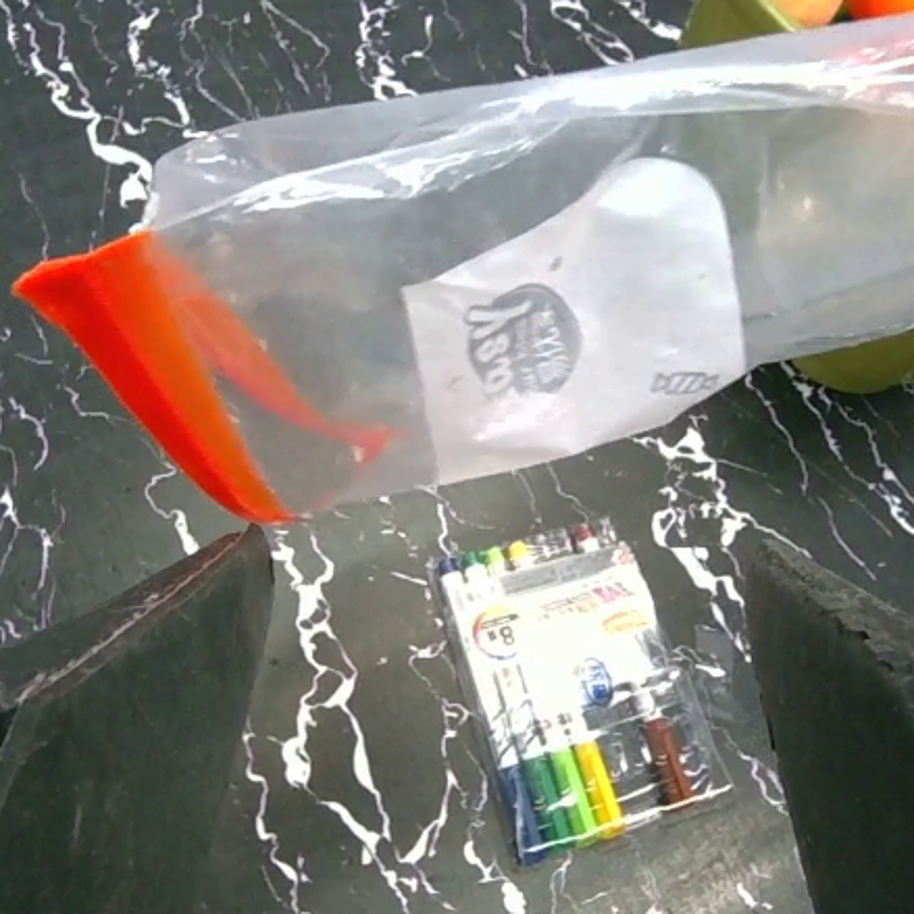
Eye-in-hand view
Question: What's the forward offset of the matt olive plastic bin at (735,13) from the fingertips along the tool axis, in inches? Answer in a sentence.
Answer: The approach-axis offset between the TCP and the matt olive plastic bin at (735,13) is 14.0 in.

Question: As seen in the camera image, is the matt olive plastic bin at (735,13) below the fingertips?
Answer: No.

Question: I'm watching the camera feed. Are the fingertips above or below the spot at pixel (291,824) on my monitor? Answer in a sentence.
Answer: In the picture, the fingertips are above the spot at pixel (291,824).

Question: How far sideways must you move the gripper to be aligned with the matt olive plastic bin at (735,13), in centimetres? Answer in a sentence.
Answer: The lateral shift required before the jaws line up with the matt olive plastic bin at (735,13) is 10.6 cm right.

